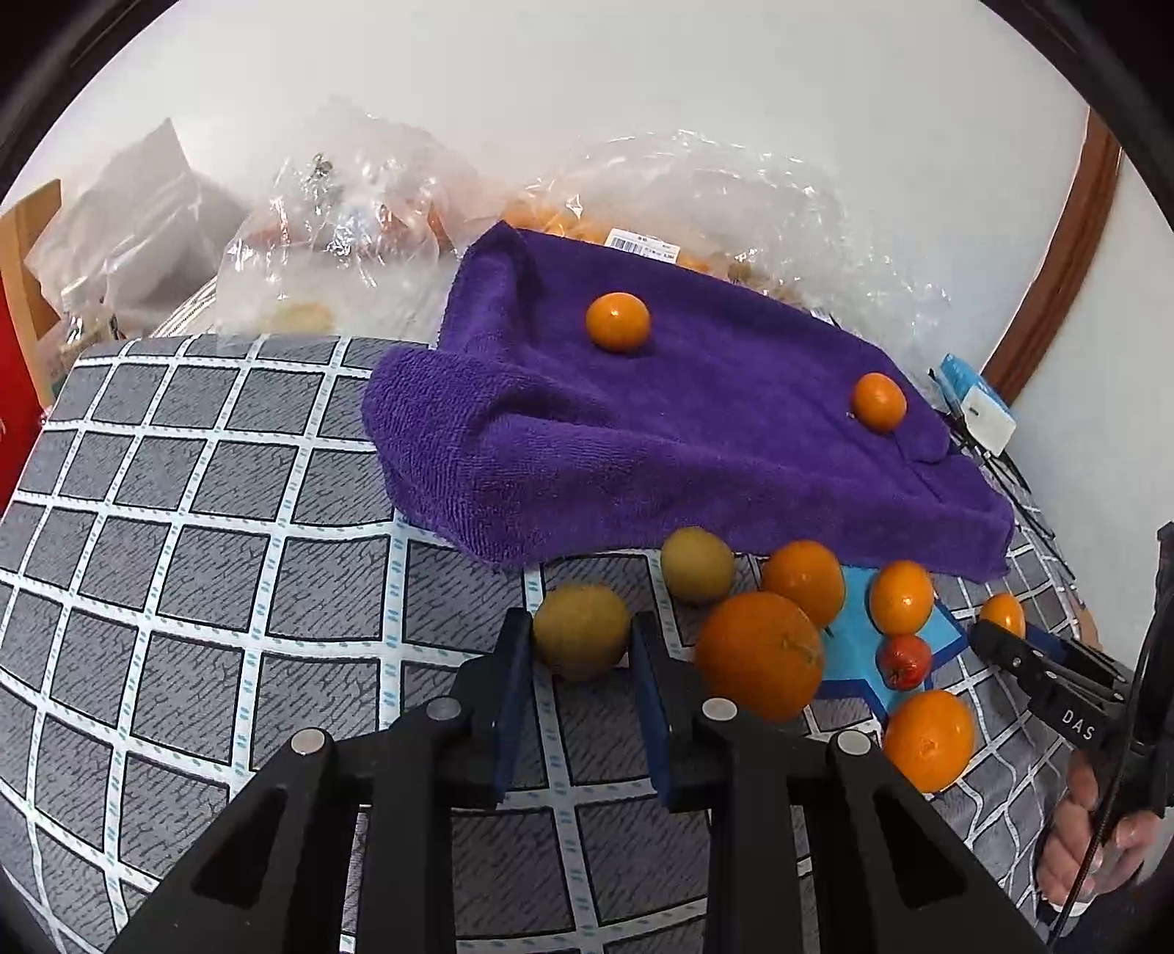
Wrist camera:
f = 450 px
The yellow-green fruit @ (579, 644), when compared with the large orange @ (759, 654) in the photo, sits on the left.
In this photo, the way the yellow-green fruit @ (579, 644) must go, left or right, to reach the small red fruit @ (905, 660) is right.
